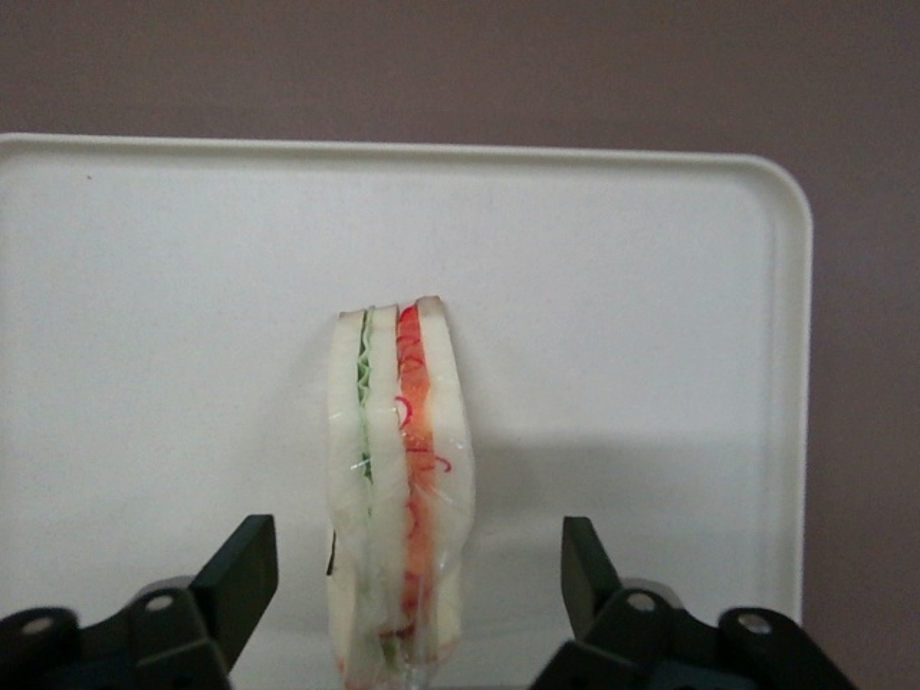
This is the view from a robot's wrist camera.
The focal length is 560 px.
Prompt: Could you estimate how far the tray @ (171, 288) is from the fingertips of the gripper in m? Round it.
Response: 0.17 meters

